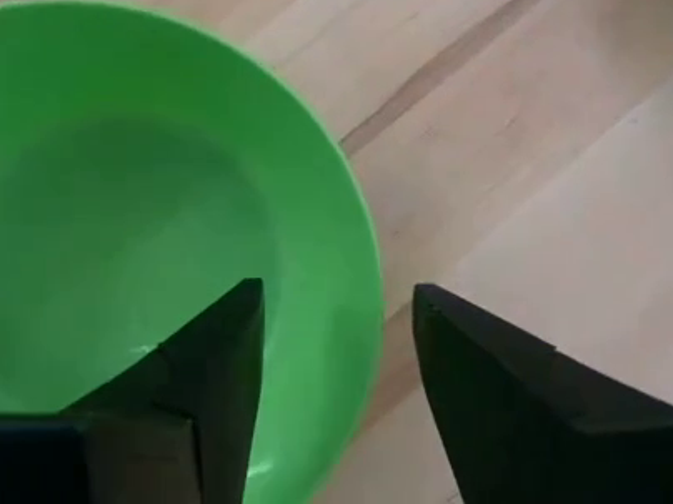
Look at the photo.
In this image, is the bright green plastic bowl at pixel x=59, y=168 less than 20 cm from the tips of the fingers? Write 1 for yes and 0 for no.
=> 1
